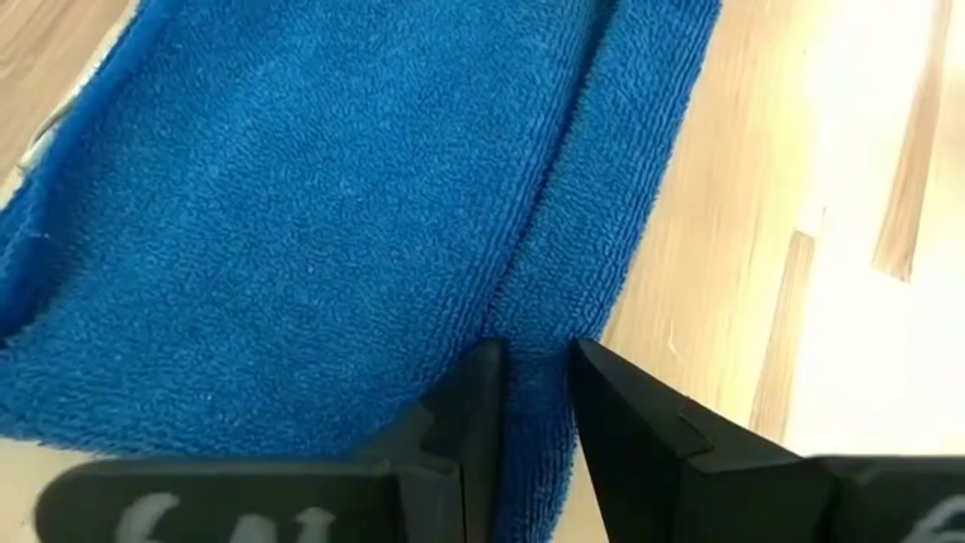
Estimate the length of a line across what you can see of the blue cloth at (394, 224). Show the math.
Real span ≈ 12.4 cm
Edge pixels: (46, 151), (623, 273)
Apparent span = √((623 - 46)² + (273 - 151)²) = 590 px
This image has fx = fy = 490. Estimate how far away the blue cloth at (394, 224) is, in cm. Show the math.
Distance from the camera = focal length × real span / apparent span = 490 × 12.4 / 590 = 10.3 cm
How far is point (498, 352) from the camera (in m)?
0.10
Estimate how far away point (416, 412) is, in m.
0.07
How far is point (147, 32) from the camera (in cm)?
10.7
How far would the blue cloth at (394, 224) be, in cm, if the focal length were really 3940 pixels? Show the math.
Distance from the camera = focal length × real span / apparent span = 3940 × 12.4 / 590 = 82.8 cm
